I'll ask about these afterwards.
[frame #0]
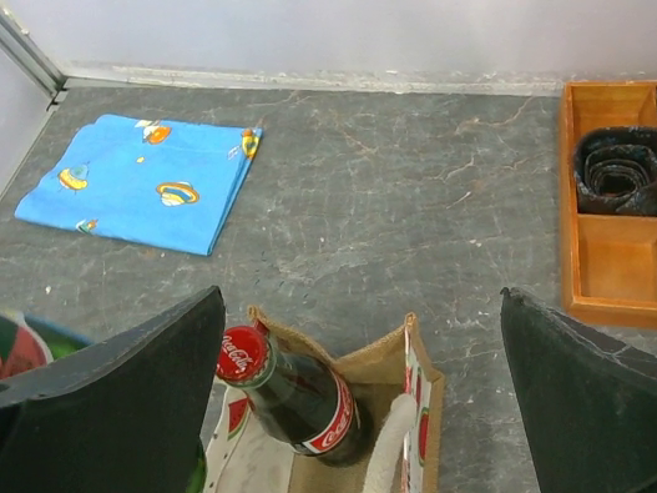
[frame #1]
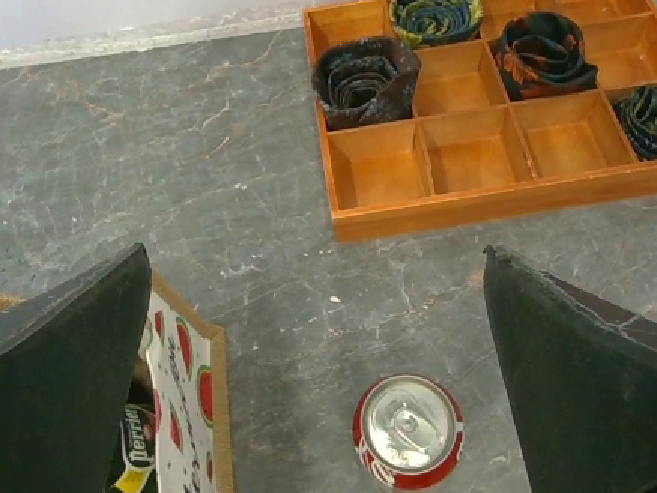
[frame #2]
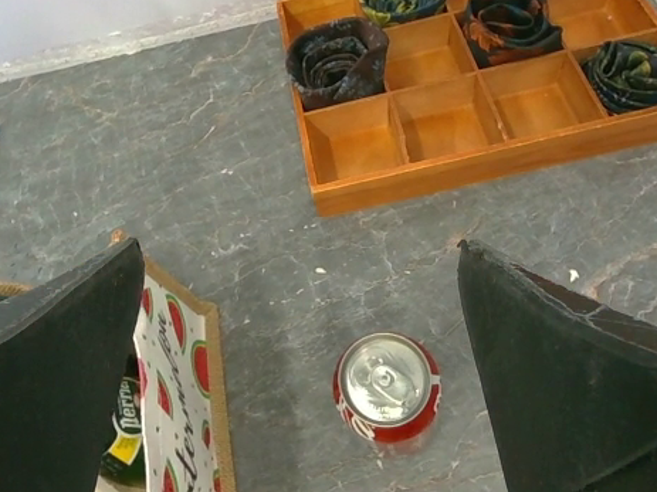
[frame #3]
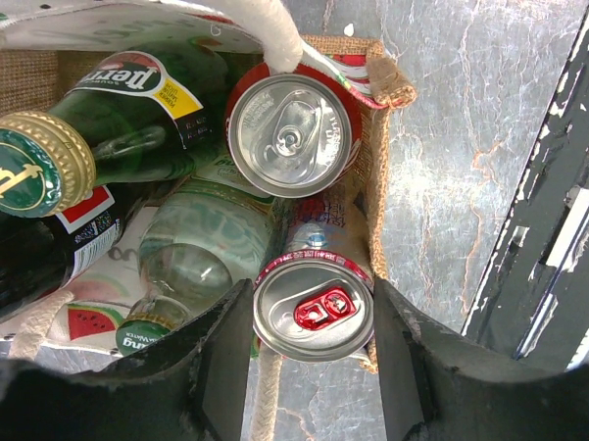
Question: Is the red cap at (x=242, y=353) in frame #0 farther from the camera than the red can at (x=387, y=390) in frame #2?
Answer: no

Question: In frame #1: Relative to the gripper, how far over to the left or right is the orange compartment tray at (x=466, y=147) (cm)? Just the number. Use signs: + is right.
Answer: +14.1

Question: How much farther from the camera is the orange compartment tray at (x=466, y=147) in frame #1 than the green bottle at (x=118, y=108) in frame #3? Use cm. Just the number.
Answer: 42.3

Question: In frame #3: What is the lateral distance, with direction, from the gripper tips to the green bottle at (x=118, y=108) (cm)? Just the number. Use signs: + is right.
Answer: -6.9

